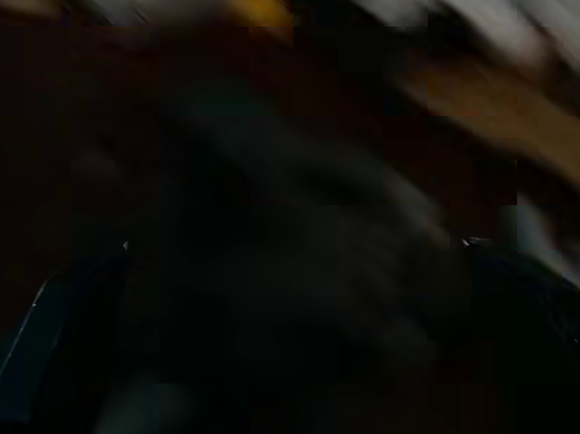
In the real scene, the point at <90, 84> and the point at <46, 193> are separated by 7 cm, point to point.
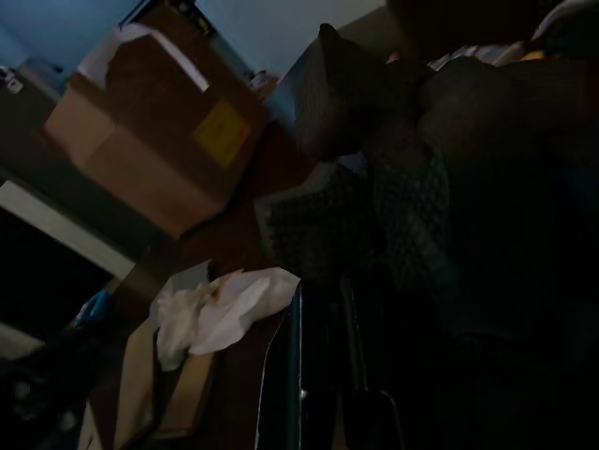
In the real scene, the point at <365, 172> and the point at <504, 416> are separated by 6 cm, point to point.
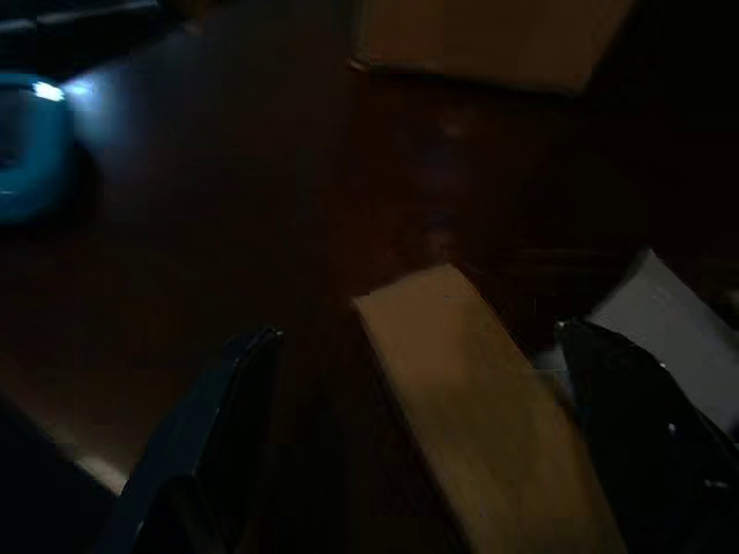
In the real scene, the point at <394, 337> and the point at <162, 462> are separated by 8 cm, point to point.
